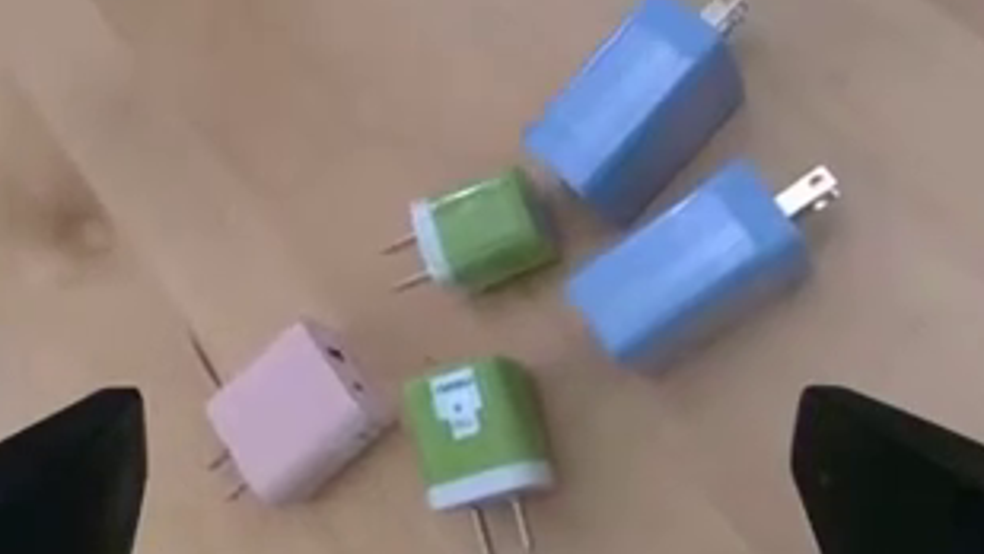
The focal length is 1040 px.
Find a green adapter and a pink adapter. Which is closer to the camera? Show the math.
Green adapter: pixel (472, 402), depth ≈ 28.7 cm
Pink adapter: pixel (297, 415), depth ≈ 31.6 cm
Comparison: 28.7 < 31.6
Closer to the camera: green adapter
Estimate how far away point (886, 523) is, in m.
0.09
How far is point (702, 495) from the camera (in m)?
0.28
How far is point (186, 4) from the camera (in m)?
0.40
